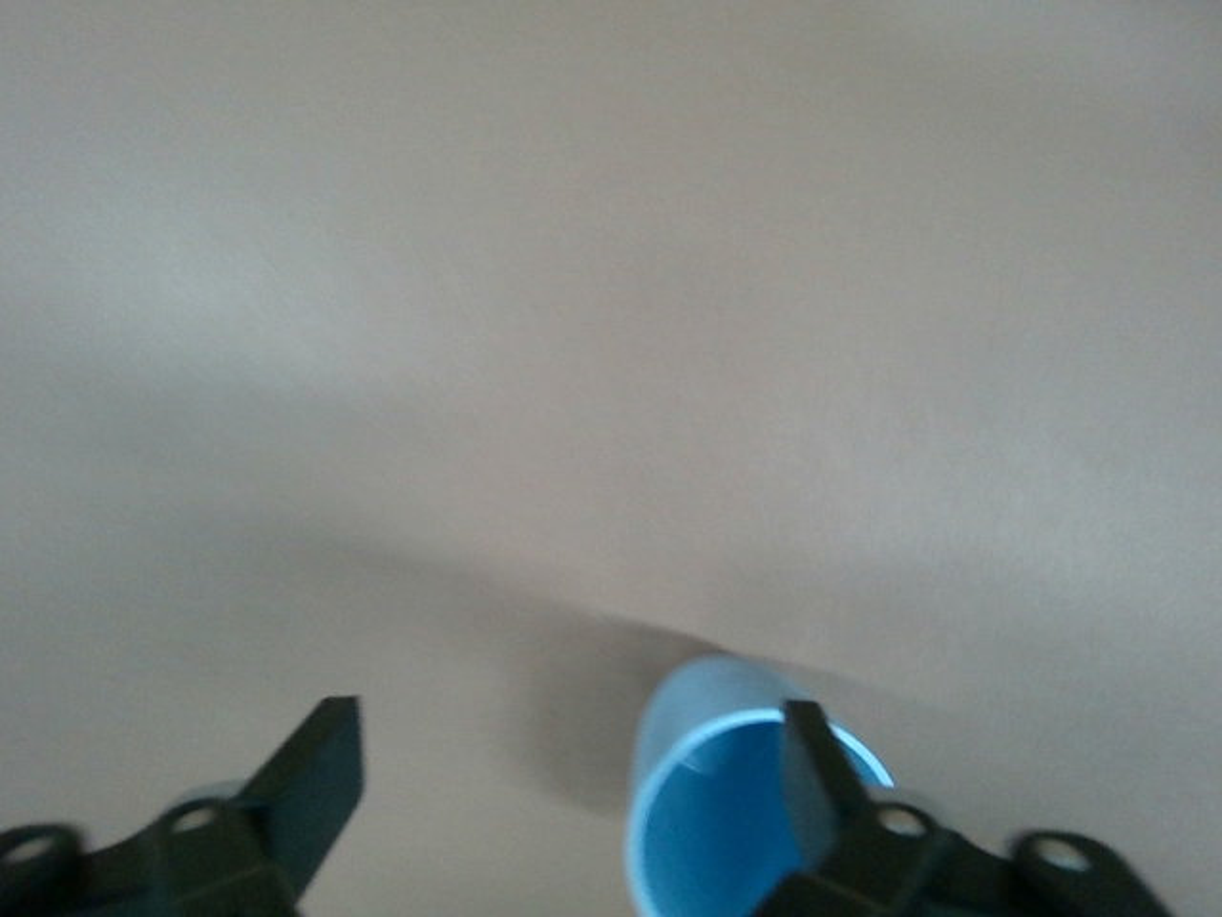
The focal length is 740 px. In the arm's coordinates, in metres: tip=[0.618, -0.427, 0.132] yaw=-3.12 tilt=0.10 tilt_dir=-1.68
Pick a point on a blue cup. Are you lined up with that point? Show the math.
Blue cup: pixel (711, 845)
Going straight down, the gripper lands at: (587, 628)
Offset right in the image ≈ 0.041 m
Offset up in the image ≈ -0.062 m
Image right, in the arm's axes = (cos(yaw), sin(yaw)) = (cos(-3.12), sin(-3.12)) = (-1.000, -0.022)
Image up, in the arm's axes = (-sin(yaw), cos(yaw)) = (0.022, -1.000)
Move = offset right * image right + offset up * image up = 0.041 * (-1.000, -0.022) + (-0.062) * (0.022, -1.000) = (-0.042, 0.061) m
Target = tip + move = (0.618, -0.427) + (-0.042, 0.061) = (0.576, -0.366) m
Distance to move = sqrt((-0.042)^2 + 0.061^2) = 0.074 m
Lined up (within 0.02 m)? 0.074 >= 0.02, so no
